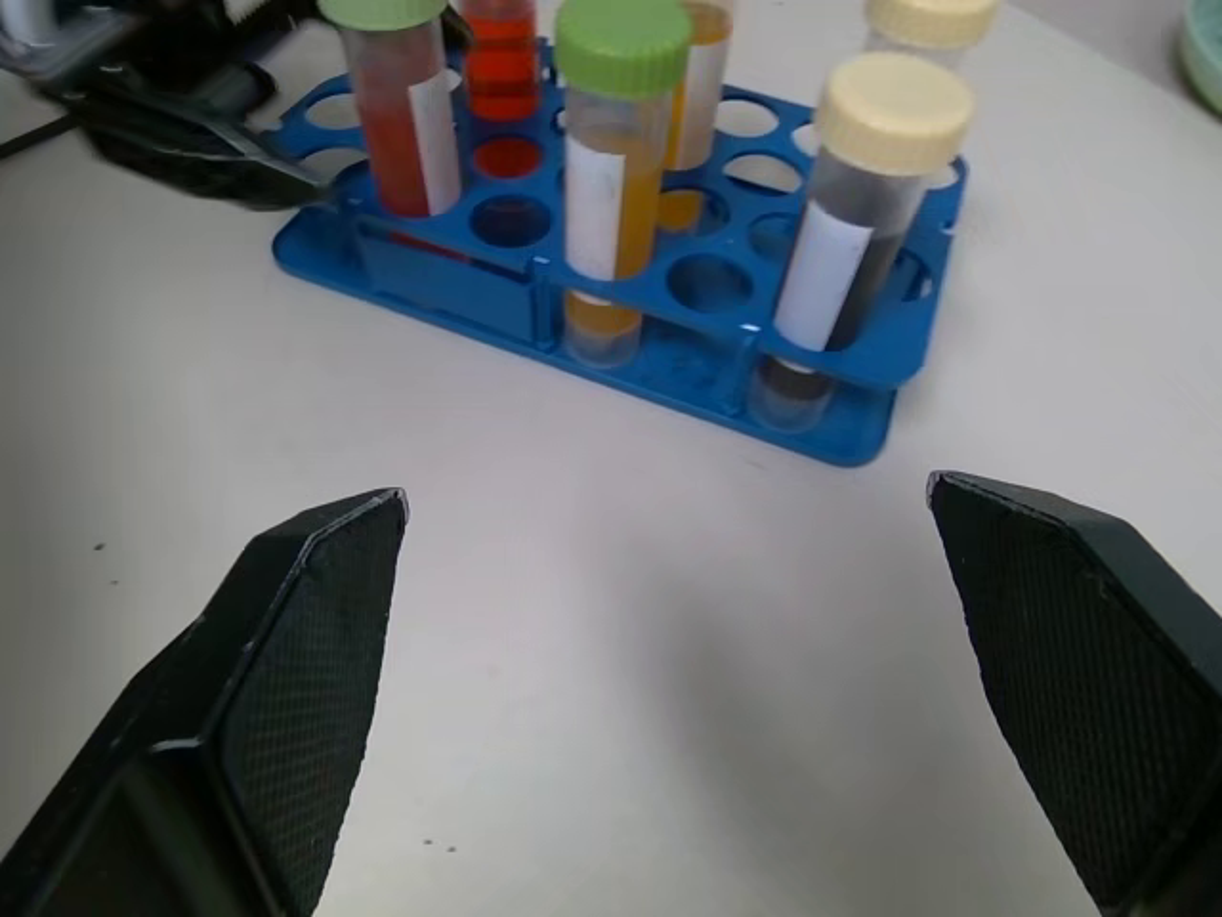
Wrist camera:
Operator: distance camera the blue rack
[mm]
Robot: Looks like 252 millimeters.
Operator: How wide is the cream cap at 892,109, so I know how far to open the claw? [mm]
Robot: Something like 33 millimeters.
